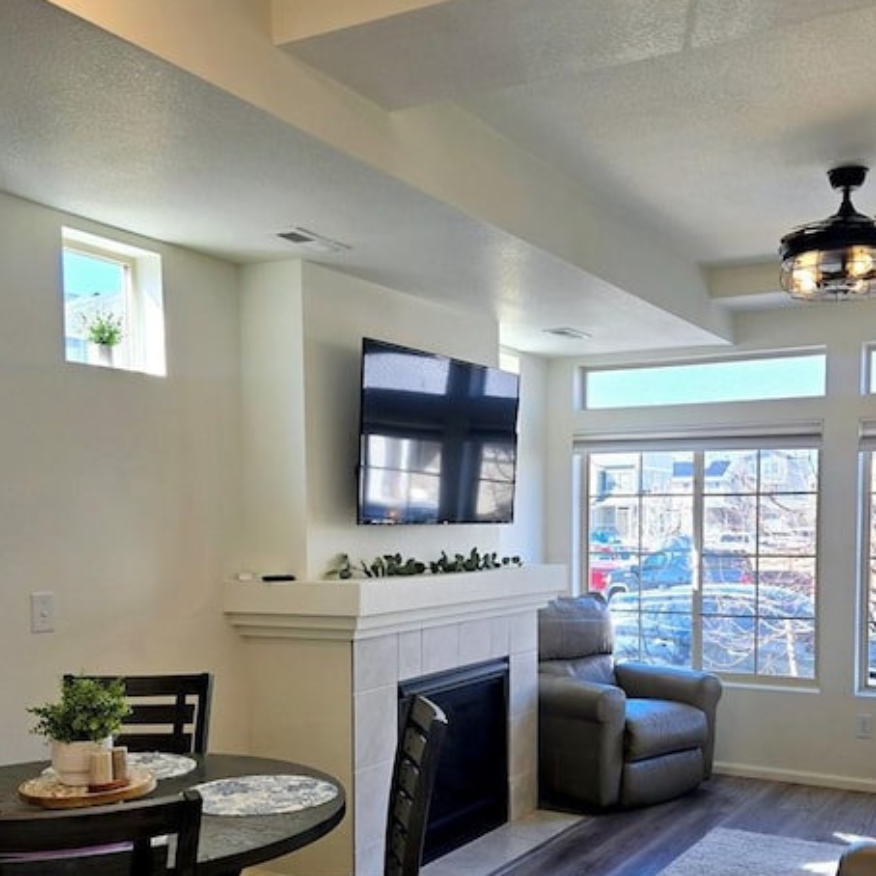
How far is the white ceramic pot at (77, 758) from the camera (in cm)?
253.5
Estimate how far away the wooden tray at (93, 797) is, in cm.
251.4
